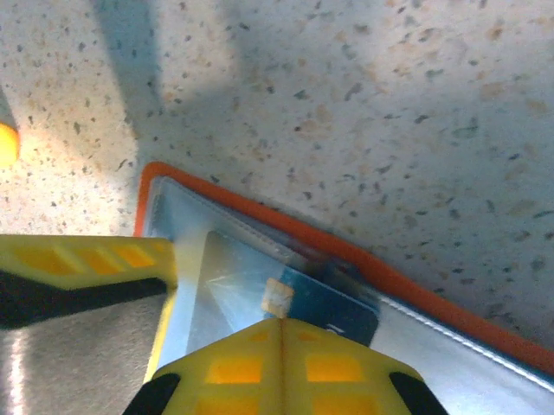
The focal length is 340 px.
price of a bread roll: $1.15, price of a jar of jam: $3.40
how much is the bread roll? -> the bread roll is $1.15.
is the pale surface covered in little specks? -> yes, it has lots of small dark and tan specks.
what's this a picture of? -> it's a close-up of yellow gripper fingers over a clear pouch with orange trim and a blue card, on a speckled surface.
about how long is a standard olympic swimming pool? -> it's 50 meters long.
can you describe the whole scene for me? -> yellow gripper fingers reach in from the bottom over a clear plastic pouch with an orange edge, and a dark blue card can be seen there. the pouch lies on a pale speckled surface with soft shadows across it. there's a grey metallic-looking area at the lower left and a bit of something yellow-orange at the left edge.
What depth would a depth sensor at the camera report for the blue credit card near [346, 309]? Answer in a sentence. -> In this image, the depth of the blue credit card near [346, 309] is roughly 90 mm.
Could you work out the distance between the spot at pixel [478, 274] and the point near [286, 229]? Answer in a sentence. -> Taking depth into account, the spot at pixel [478, 274] and the point near [286, 229] are 51 mm apart.
